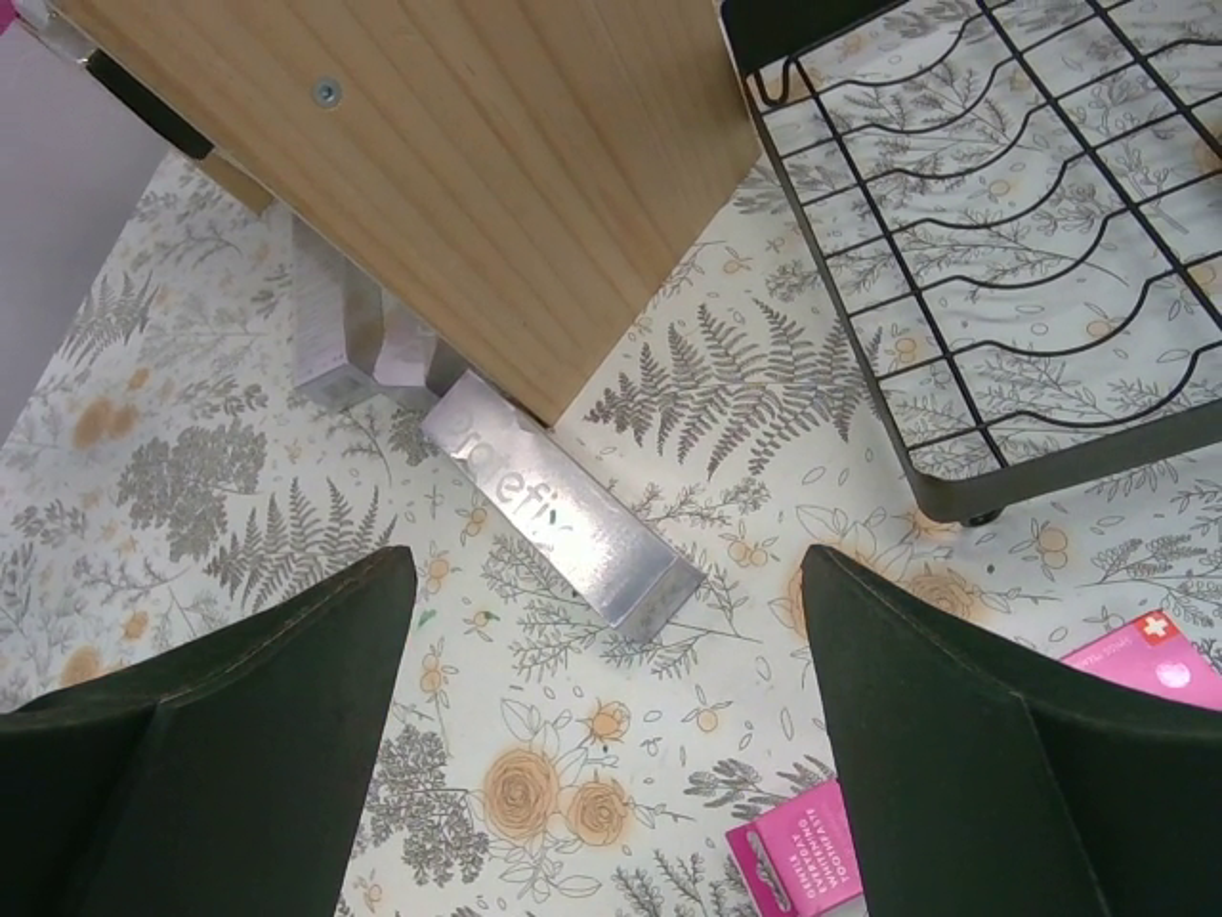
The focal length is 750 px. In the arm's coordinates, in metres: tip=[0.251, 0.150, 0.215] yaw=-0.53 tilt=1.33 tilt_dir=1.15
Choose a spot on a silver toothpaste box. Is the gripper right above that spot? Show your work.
Silver toothpaste box: pixel (621, 568)
Spot straight below the gripper: (804, 696)
Gap right in the image ≈ -0.066 m
Gap up in the image ≈ 0.053 m
Image right, in the arm's axes = (cos(yaw), sin(yaw)) = (cos(-0.53), sin(-0.53)) = (0.863, -0.506)
Image up, in the arm's axes = (-sin(yaw), cos(yaw)) = (0.506, 0.863)
Move = gap right · image right + gap up · image up = -0.066 · (0.863, -0.506) + 0.053 · (0.506, 0.863) = (-0.030, 0.079) m
Goal = tip + move = (0.251, 0.150) + (-0.030, 0.079) = (0.221, 0.229) m
Length of the move = √((-0.030)² + 0.079²) = 0.085 m
Lined up (within 0.02 m)? 0.085 ≥ 0.02, so no
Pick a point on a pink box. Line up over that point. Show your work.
Pink box: pixel (1148, 658)
Spot straight below the gripper: (804, 696)
Gap right in the image ≈ 0.119 m
Gap up in the image ≈ 0.000 m
Image right, in the arm's axes = (cos(yaw), sin(yaw)) = (cos(-0.53), sin(-0.53)) = (0.863, -0.506)
Image up, in the arm's axes = (-sin(yaw), cos(yaw)) = (0.506, 0.863)
Move = gap right · image right + gap up · image up = 0.119 · (0.863, -0.506) + 0.000 · (0.506, 0.863) = (0.103, -0.060) m
Goal = tip + move = (0.251, 0.150) + (0.103, -0.060) = (0.354, 0.090) m
Length of the move = √(0.103² + (-0.060)²) = 0.119 m
Lined up before the move (within 0.02 m)? 0.119 ≥ 0.02, so no
